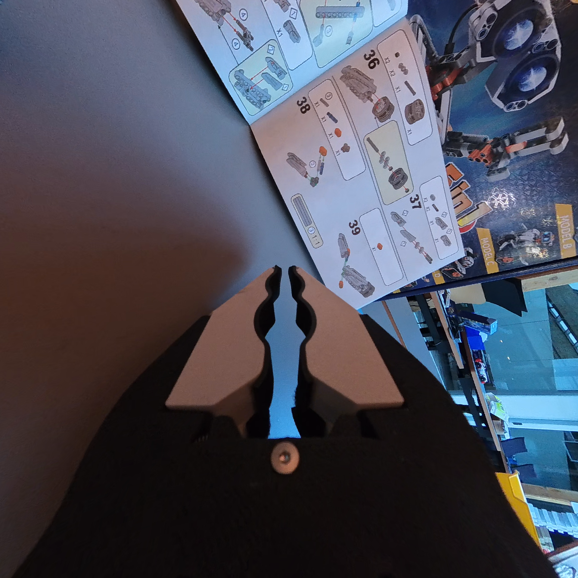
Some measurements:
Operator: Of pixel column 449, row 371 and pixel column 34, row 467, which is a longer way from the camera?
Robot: pixel column 449, row 371
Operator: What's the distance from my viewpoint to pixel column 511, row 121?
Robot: about 167 mm
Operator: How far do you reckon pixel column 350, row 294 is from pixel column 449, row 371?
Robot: about 5731 mm
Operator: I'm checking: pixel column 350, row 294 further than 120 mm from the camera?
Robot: yes
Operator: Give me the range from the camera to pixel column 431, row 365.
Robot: about 603 mm
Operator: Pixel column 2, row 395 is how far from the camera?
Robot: about 63 mm
